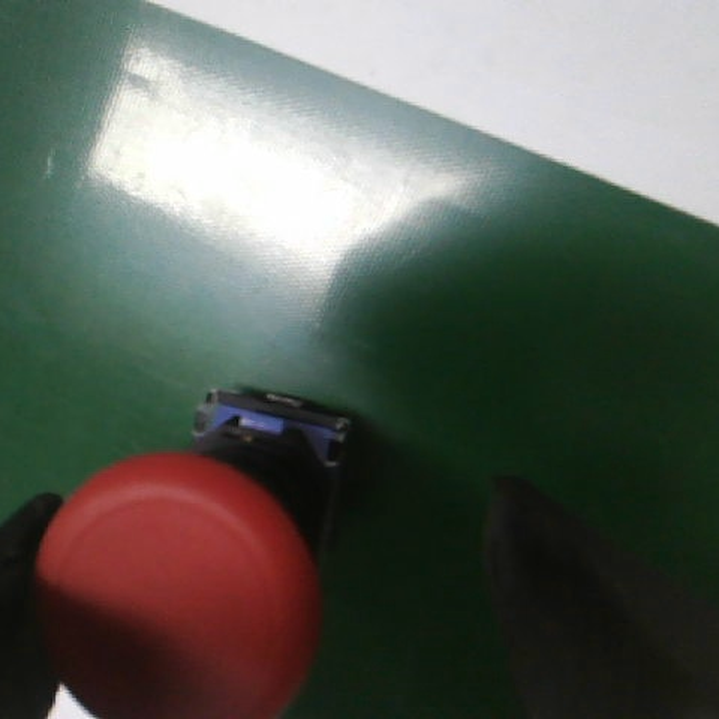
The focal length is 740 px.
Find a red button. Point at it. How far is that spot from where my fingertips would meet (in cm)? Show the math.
Where the fingertips would meet: pixel (289, 545), depth ≈ 11.7 cm
Red button: pixel (177, 583), depth ≈ 8.2 cm
Forward = object depth − fingertip depth = 8.2 − 11.7 = -3.5 cm
Right of the fingertips ≈ -1.3 cm
Down from the fingertips ≈ -0.5 cm
Straight-line distance = √(forward² + right² + down²) = √((-3.5)² + (-1.3)² + (-0.5)²) = 3.8 cm
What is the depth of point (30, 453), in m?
0.18
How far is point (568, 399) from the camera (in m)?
0.15
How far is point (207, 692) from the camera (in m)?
0.08
